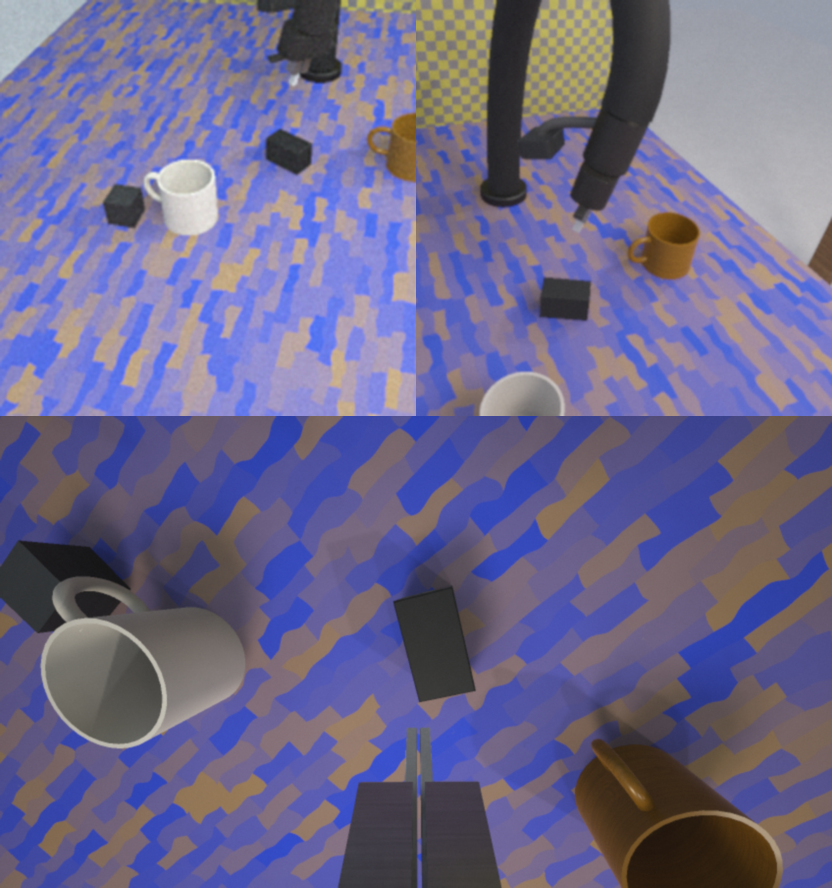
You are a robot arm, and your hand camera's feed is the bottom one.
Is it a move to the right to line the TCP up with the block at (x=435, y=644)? Yes
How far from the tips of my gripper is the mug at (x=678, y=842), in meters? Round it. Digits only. 0.28
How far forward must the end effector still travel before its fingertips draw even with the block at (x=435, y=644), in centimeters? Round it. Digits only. 11
